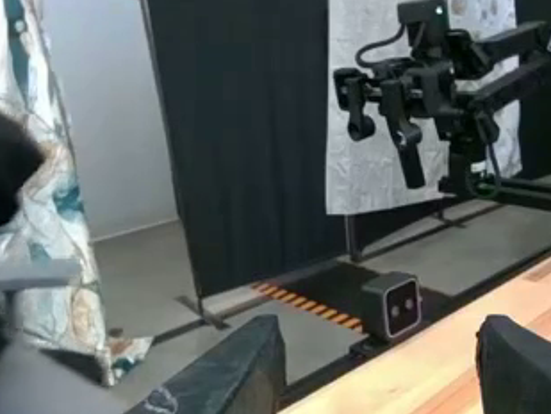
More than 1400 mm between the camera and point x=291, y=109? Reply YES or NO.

YES

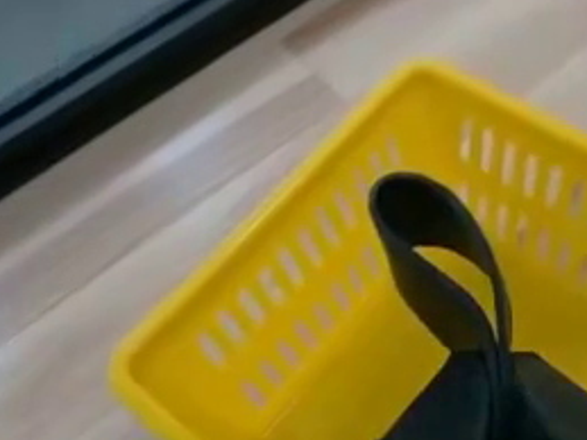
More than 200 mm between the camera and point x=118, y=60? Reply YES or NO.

YES

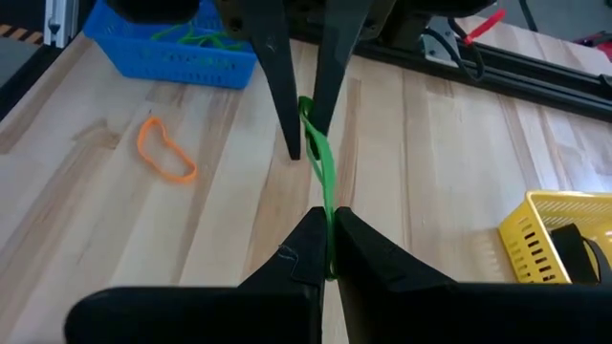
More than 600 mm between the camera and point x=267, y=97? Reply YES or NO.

NO

